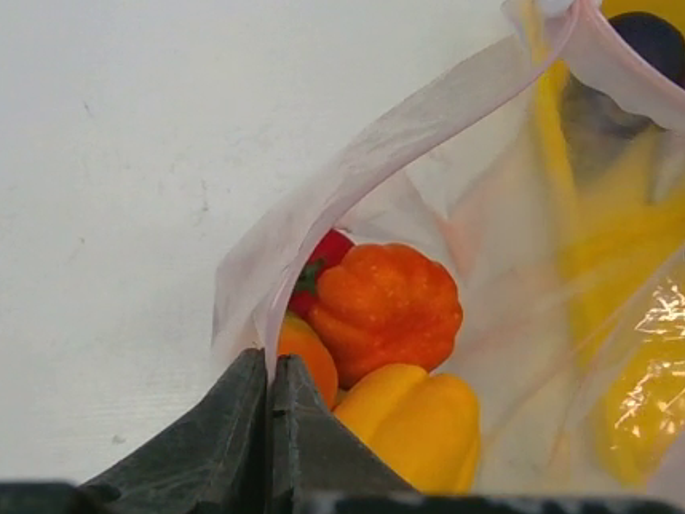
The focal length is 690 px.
range to point 168,34 = 586 mm.
point 345,74 to point 313,128 straight line = 58 mm.
which farther point 393,37 vs point 104,276 = Point 393,37.
range point 104,276 to point 168,34 = 221 mm.
d_depth(point 318,71, point 165,414) = 107 mm.
point 345,74 camera range = 581 mm.
point 318,71 → point 165,414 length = 303 mm.
